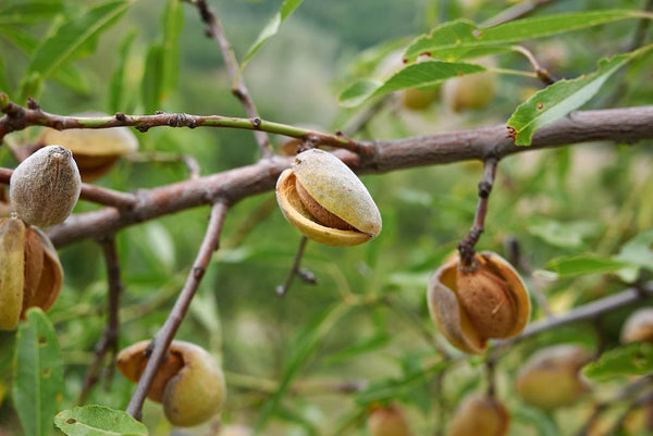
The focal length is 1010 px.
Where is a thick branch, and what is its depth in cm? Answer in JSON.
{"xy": [370, 162], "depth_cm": 34.4}
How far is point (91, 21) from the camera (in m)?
0.421
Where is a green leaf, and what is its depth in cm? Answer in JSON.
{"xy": [506, 34], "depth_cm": 36.0}
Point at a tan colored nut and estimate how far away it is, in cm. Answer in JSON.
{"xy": [180, 381], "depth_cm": 35.3}
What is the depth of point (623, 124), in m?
0.333
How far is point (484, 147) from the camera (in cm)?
34.0
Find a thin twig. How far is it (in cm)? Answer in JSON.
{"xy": [179, 308], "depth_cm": 32.3}
